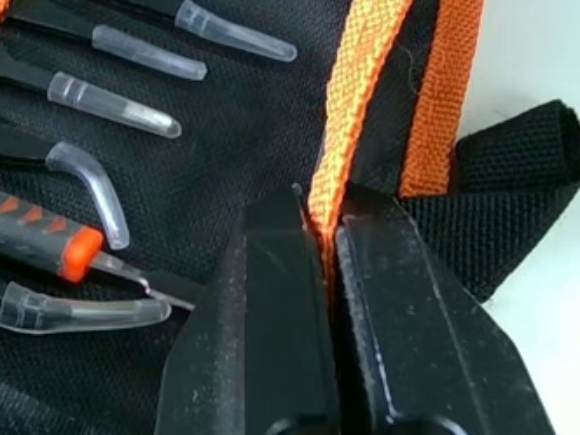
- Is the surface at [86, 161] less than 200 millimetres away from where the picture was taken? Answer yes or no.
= Yes.
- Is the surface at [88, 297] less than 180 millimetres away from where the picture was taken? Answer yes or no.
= Yes.
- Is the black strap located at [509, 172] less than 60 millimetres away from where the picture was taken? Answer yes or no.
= No.
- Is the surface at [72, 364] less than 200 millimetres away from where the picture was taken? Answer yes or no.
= Yes.
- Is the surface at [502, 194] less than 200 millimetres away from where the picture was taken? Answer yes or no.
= Yes.
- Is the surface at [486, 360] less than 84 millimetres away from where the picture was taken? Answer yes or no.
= Yes.
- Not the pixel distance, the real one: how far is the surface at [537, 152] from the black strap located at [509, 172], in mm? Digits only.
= 7
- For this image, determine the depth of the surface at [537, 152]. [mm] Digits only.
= 134
